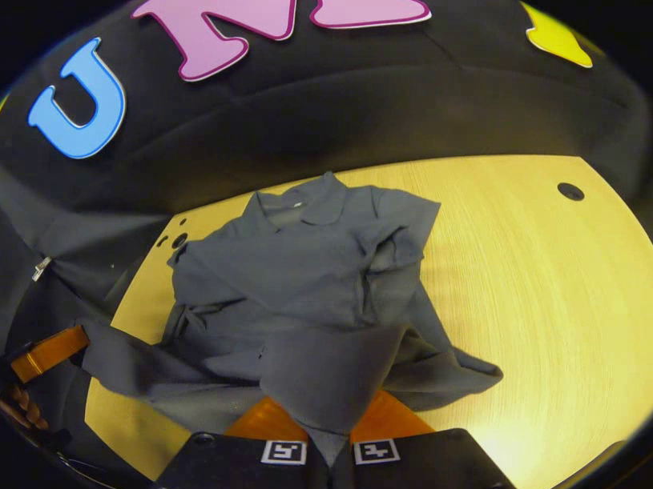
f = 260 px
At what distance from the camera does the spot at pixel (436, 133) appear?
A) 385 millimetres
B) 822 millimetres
A

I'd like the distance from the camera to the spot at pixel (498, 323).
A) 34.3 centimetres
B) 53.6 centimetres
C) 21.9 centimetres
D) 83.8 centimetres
C

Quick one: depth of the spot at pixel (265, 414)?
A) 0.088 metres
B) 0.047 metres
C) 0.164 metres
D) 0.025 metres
A

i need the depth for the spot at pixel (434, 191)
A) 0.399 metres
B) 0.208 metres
A

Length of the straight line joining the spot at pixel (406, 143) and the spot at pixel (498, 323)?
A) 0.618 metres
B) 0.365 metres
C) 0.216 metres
B

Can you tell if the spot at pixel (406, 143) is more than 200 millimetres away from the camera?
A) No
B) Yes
B

